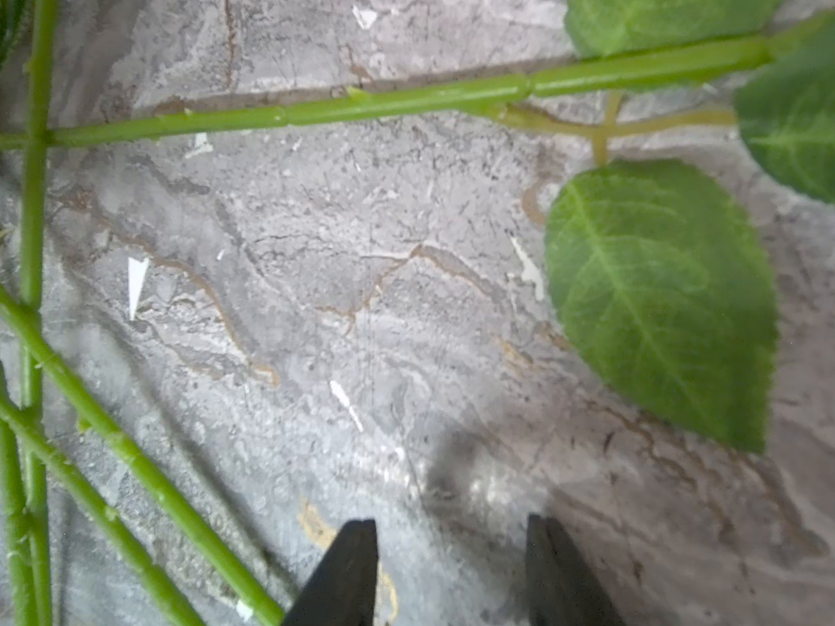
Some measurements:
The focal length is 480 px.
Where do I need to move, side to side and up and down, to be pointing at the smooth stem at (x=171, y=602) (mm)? Left 75 mm; down 41 mm
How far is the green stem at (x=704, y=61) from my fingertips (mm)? 94 mm
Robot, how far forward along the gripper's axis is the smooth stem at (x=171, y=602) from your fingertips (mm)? 13 mm
